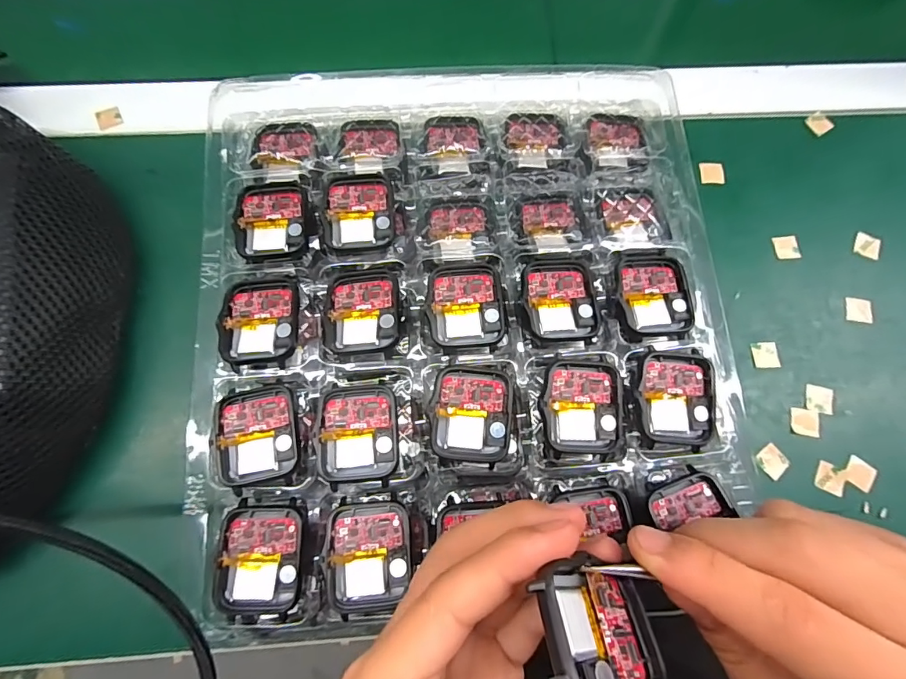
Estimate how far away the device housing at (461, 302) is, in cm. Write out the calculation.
Opposite edges: (465, 267), (465, 347)
Real size ~ 4.1 cm
Size in the image = 347 - 267 = 80 px
Focal length ~ 450 px
Distance from the camera = focal length * real size / size in the image = 450 * 4.1 / 80 = 23.1 cm
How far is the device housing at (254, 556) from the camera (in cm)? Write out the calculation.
Opposite edges: (255, 507), (255, 620)
Real size ~ 5.1 cm
Size in the image = 620 - 507 = 113 px
Distance from the camera = focal length * real size / size in the image = 450 * 5.1 / 113 = 20.3 cm
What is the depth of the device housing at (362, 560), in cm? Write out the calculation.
Opposite edges: (368, 502), (368, 614)
Real size ~ 5.0 cm
Size in the image = 614 - 502 = 112 px
Distance from the camera = focal length * real size / size in the image = 450 * 5.0 / 112 = 20.1 cm
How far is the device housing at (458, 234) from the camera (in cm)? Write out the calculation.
Opposite edges: (422, 233), (494, 233)
Real size ~ 4.0 cm
Size in the image = 494 - 422 = 72 px
Distance from the camera = focal length * real size / size in the image = 450 * 4.0 / 72 = 25.0 cm
